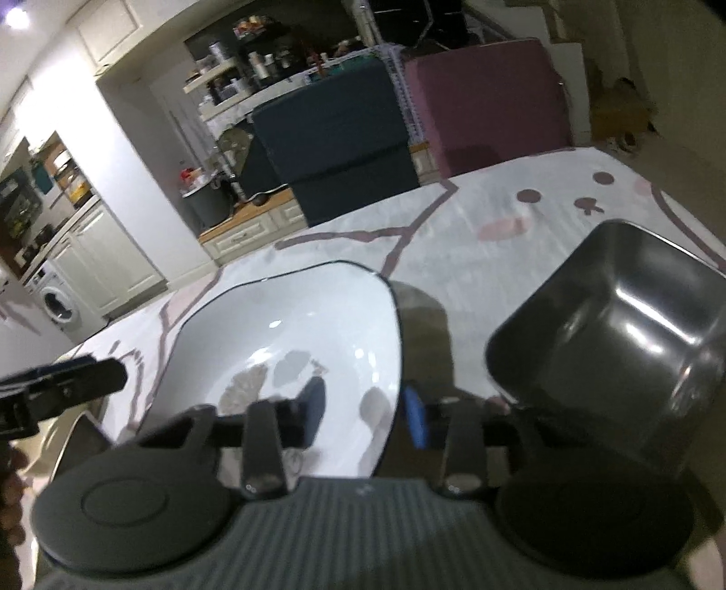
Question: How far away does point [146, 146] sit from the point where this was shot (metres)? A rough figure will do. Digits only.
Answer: 1.6

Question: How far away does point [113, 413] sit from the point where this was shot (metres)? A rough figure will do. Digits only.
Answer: 0.3

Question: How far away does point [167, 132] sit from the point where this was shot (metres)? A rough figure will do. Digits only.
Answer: 1.8

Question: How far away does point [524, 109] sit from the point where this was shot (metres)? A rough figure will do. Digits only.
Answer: 1.4

